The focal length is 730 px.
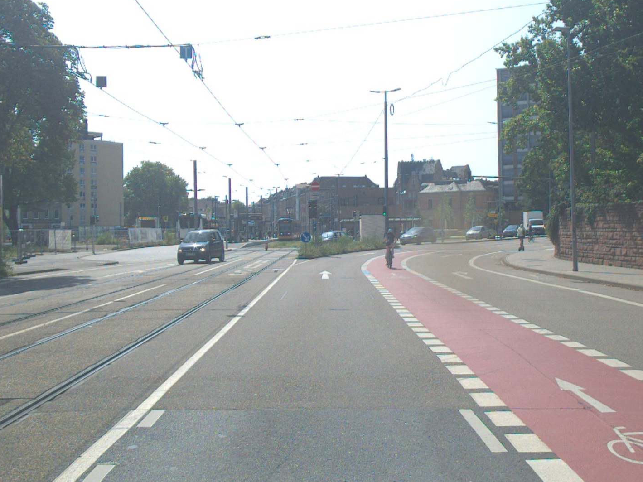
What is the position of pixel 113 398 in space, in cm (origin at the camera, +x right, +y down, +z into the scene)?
(-190, 138, 690)

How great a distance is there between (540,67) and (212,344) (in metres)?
24.9

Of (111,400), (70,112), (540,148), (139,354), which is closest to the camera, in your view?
(111,400)

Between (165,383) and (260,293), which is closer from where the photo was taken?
(165,383)

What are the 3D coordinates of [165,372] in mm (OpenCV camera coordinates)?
(-1715, 1374, 8212)

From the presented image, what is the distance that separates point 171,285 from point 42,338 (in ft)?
36.7

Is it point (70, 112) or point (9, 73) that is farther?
point (70, 112)

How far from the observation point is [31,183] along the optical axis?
81503mm

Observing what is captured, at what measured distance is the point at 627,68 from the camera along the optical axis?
97.7ft

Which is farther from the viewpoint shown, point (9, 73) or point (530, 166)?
point (530, 166)

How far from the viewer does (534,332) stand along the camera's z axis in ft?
35.5

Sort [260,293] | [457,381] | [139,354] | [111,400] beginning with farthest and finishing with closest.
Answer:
[260,293]
[139,354]
[457,381]
[111,400]

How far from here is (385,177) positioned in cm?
5876

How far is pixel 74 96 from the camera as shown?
98.5 feet

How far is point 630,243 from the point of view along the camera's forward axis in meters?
26.9

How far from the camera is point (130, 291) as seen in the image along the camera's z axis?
797 inches

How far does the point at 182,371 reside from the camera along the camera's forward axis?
326 inches

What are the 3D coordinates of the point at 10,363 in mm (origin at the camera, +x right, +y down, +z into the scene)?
(-3669, 1375, 8928)

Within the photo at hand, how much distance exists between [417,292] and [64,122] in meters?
17.8

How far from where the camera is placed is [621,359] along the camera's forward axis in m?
8.47

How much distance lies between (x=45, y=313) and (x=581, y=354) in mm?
11018

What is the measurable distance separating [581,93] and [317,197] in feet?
65.0

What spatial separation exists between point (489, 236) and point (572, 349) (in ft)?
228
